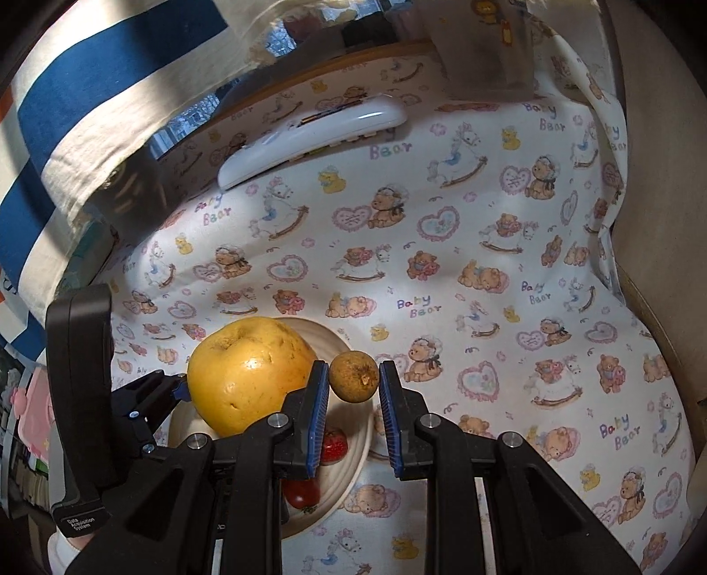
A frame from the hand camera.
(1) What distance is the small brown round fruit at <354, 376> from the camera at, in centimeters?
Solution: roughly 11.1 cm
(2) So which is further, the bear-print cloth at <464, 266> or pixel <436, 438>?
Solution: the bear-print cloth at <464, 266>
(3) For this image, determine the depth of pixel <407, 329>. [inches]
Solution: roughly 8.6 in
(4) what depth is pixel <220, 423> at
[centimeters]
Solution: roughly 13.1 cm
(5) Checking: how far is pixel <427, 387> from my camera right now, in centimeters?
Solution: roughly 17.9 cm
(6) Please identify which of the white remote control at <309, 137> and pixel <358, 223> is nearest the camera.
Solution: the white remote control at <309, 137>
